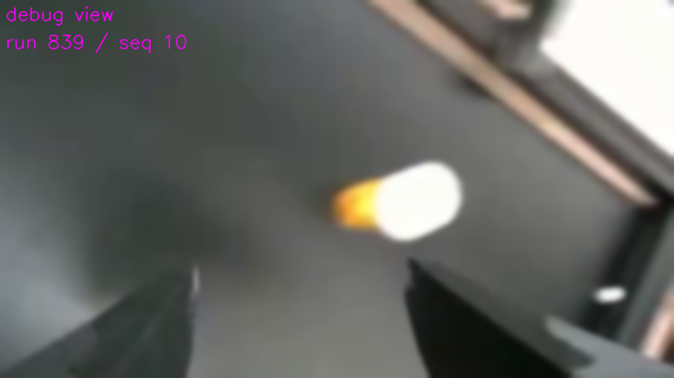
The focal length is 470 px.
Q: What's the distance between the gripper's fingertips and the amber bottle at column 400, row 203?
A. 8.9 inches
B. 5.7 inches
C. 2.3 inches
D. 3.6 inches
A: D
